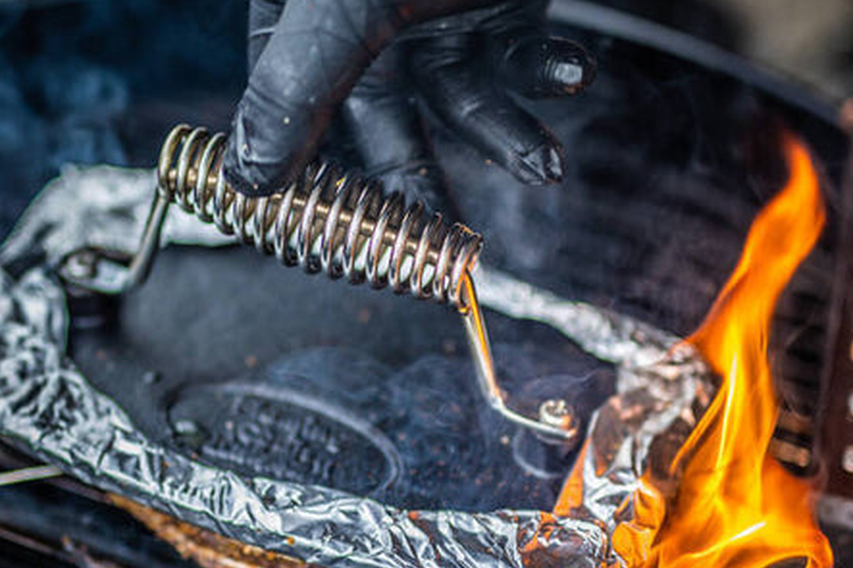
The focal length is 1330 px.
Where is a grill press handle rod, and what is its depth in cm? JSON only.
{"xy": [341, 245], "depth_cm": 40.1}
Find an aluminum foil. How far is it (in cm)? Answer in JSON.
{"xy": [297, 520], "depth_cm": 41.3}
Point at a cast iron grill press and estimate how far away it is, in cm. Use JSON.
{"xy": [270, 509], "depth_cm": 41.5}
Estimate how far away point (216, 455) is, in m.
0.437
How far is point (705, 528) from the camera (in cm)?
43.1
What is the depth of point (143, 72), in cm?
58.8
